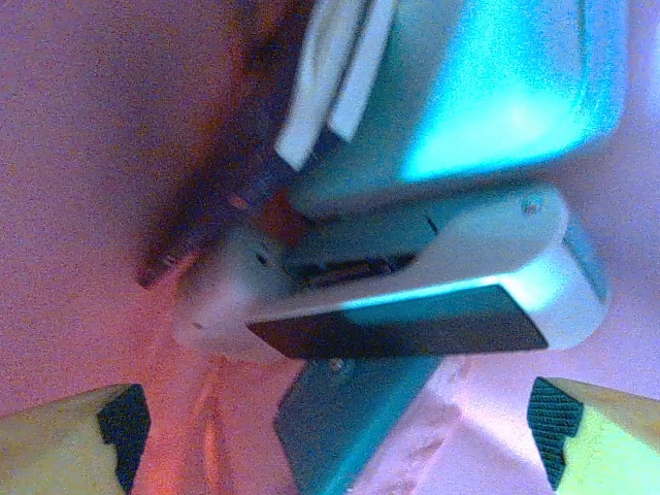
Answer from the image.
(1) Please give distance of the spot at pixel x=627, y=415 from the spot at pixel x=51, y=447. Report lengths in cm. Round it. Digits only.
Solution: 10
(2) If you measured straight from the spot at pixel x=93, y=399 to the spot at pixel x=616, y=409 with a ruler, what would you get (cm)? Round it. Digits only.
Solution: 10
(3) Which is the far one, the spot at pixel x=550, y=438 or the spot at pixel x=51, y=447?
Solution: spot at pixel x=550, y=438
